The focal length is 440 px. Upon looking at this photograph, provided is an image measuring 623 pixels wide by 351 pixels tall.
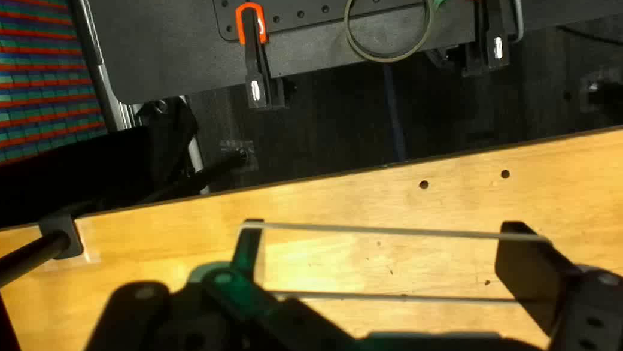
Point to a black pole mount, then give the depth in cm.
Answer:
[61, 237], 52.5 cm

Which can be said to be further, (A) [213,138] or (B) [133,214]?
(A) [213,138]

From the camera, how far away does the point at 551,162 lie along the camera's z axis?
17.23 inches

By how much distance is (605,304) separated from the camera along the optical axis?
10.3 centimetres

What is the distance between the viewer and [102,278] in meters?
0.55

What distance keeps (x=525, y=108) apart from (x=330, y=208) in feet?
3.17

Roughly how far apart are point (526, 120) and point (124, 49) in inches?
42.62

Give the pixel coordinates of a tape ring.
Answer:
(355, 39)

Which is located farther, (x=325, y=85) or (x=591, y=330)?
(x=325, y=85)

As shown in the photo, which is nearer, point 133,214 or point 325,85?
point 133,214

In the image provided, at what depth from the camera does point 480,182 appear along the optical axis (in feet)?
1.48

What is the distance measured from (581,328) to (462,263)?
1.326 feet

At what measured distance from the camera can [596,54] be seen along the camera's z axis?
1.18 meters

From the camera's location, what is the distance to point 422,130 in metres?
1.28

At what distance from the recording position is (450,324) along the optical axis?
0.50 m

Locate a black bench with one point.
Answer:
(166, 45)

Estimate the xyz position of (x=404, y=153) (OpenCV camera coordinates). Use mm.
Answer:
(275, -66, 1302)

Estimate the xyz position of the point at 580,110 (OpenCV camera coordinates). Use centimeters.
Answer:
(72.8, -17.7, 121.1)

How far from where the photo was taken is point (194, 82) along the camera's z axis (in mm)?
540

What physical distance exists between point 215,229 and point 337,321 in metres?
0.18

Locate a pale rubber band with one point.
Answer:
(380, 230)
